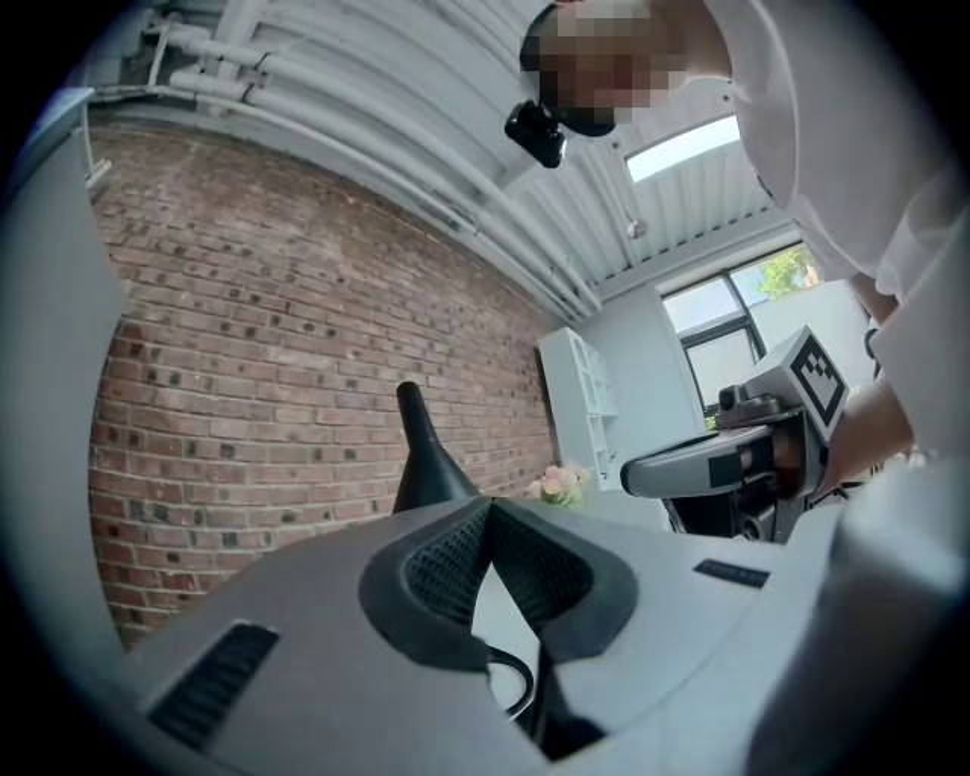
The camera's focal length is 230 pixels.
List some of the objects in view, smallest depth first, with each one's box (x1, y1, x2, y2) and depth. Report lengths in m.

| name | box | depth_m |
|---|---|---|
| black cone-shaped object | [394, 382, 479, 512] | 0.263 |
| pink flower bouquet | [526, 464, 590, 508] | 0.520 |
| white shelf cabinet | [540, 329, 620, 490] | 1.515 |

